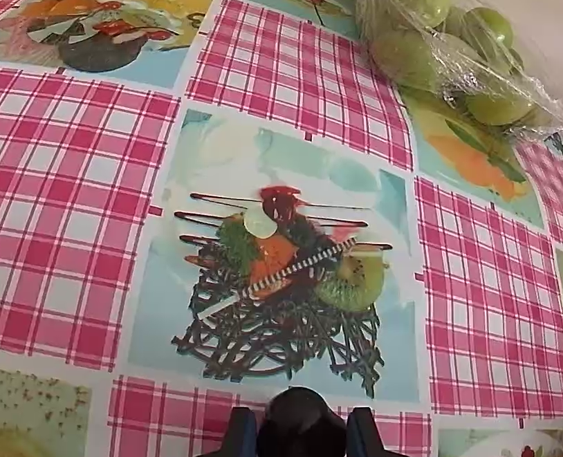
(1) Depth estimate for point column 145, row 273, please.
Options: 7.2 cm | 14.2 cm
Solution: 14.2 cm
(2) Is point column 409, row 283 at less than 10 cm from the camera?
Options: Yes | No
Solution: No
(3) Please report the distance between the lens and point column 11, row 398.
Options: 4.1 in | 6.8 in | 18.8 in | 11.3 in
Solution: 4.1 in
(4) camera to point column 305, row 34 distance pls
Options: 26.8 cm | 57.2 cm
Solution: 26.8 cm
